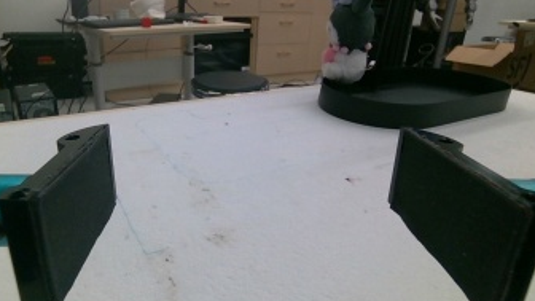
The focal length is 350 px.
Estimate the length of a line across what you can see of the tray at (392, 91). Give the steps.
Physical span ~ 24.6 cm
Edge pixels: (319, 98), (507, 98)
Apparent span = 507 - 319 = 188 px
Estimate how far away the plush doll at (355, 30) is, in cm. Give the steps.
Physical span ~ 5.5 cm
Edge pixels: (329, 28), (373, 32)
Apparent span = sqrt((373 - 329)**2 + (32 - 28)**2) = 44 px
Depth = focal length * physical span / apparent span = 350 * 5.5 / 44 = 43.8 cm
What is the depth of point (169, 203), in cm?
25.2
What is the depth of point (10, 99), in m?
1.397
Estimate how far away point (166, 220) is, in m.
0.232
